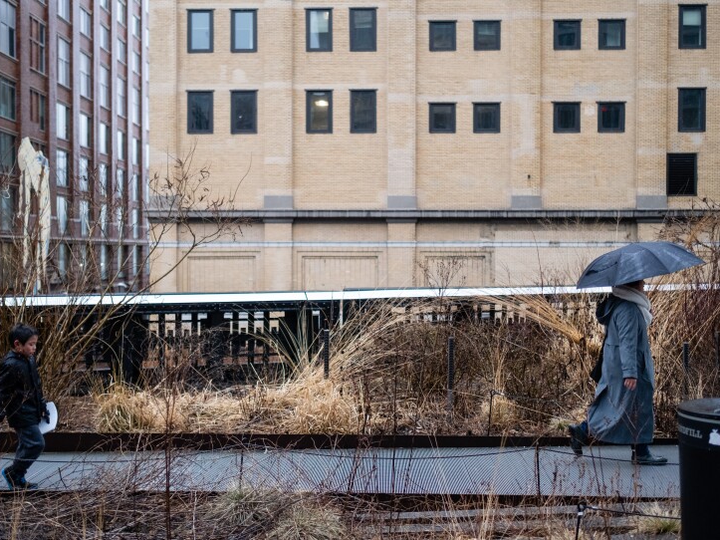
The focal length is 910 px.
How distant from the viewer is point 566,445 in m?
9.43

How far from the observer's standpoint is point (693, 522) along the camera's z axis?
5.08 m

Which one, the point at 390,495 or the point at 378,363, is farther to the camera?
the point at 378,363

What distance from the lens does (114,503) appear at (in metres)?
6.57

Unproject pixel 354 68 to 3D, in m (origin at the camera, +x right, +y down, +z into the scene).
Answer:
(-0.26, -8.63, 39.09)

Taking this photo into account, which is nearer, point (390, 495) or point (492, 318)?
point (390, 495)

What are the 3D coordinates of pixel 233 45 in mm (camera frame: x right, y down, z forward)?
(-5440, -9659, 39216)

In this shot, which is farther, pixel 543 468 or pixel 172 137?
pixel 172 137

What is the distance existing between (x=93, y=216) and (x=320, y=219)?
26.2 m

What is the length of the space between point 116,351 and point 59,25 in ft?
162

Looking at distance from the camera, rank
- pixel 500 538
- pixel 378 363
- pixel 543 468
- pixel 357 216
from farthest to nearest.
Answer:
pixel 357 216, pixel 378 363, pixel 543 468, pixel 500 538

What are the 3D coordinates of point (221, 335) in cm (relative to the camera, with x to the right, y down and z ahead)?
(-190, 89, 1249)

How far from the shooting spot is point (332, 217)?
3874 centimetres

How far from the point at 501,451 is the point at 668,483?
1.39 meters

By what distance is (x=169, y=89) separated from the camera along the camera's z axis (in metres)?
39.0

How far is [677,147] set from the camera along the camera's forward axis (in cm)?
3920

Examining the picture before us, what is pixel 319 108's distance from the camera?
39231mm

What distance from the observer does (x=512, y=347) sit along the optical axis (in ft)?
36.9

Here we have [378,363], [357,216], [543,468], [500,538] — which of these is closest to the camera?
[500,538]

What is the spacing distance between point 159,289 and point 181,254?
1.80 m

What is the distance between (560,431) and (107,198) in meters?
7.18

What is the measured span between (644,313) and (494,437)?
208cm

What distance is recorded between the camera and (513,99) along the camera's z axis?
3887 centimetres
